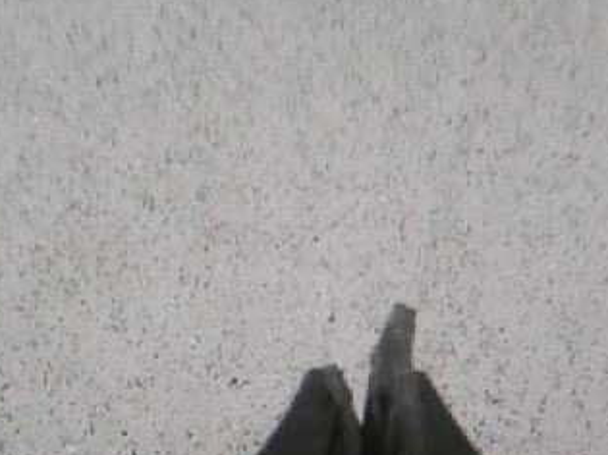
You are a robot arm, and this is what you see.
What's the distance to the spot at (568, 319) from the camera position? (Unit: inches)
13.1 inches
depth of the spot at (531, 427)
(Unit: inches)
12.4 inches
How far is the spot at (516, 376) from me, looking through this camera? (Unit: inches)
12.7 inches
